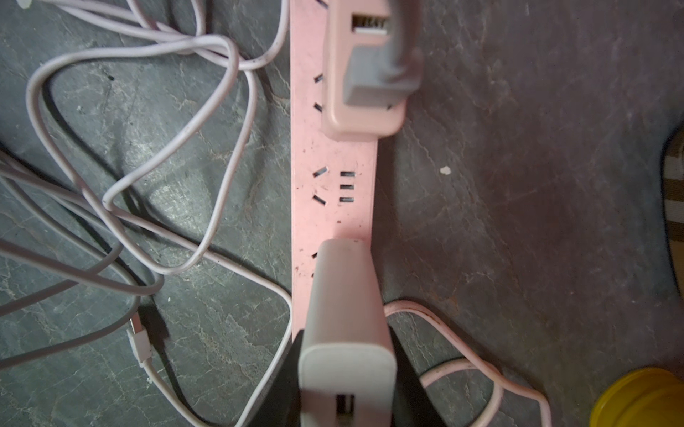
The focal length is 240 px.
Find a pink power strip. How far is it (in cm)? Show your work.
Position in the image: (333, 166)
Endpoints: (291, 168), (375, 167)
Apparent span = √((375 − 291)² + (168 − 167)²) = 84 px
Actual span ≈ 4.4 cm
Depth = focal length × actual span / apparent span = 240 × 4.4 / 84 = 12.6 cm
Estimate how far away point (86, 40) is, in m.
0.12
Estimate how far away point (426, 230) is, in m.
0.17
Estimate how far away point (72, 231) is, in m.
0.14
